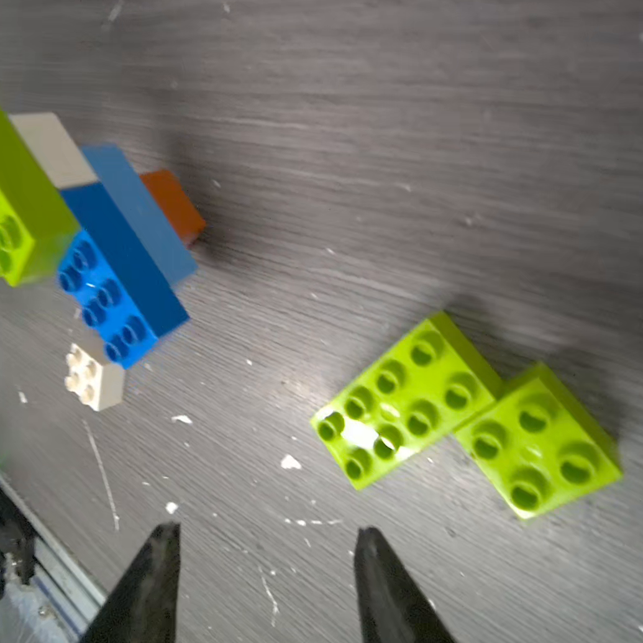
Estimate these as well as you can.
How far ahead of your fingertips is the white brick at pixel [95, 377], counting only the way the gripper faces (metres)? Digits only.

0.153

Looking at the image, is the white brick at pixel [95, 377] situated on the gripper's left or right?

left

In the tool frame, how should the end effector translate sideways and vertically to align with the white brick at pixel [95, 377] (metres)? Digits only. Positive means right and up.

-0.125, -0.066

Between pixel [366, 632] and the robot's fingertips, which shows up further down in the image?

pixel [366, 632]

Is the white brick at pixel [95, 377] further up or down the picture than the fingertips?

up

